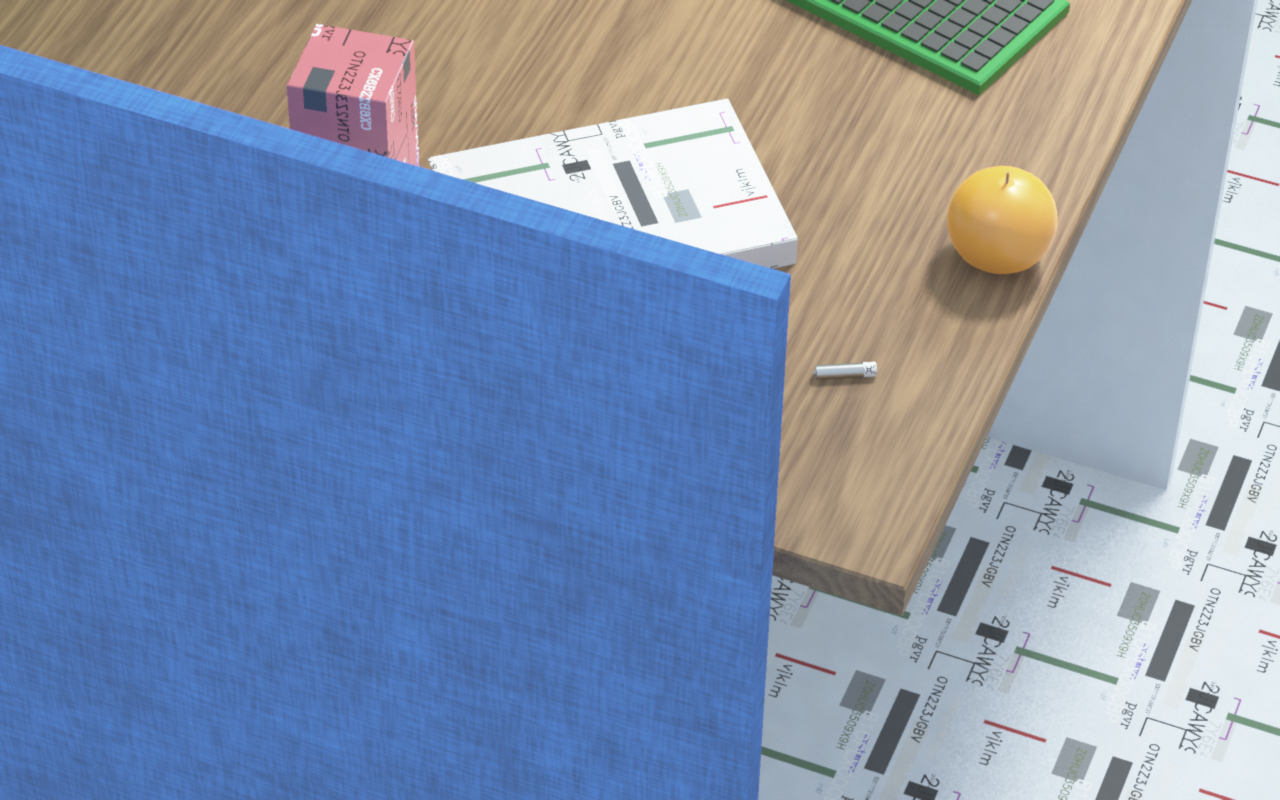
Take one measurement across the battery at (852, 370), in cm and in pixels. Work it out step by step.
Physical size ≈ 4.6 cm
Opposite edges: (813, 372), (876, 369)
Size in pixels = sqrt((876 - 813)^2 + (372 - 369)^2) = 63 px
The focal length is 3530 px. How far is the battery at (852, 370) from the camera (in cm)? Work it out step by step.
Depth = focal length * physical size / size in pixels = 3530 * 4.6 / 63 = 257.7 cm
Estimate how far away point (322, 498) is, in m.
2.012
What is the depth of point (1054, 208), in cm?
259.8
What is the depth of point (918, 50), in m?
2.783
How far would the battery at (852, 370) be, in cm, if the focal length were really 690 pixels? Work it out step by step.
Depth = focal length * physical size / size in pixels = 690 * 4.6 / 63 = 50.4 cm
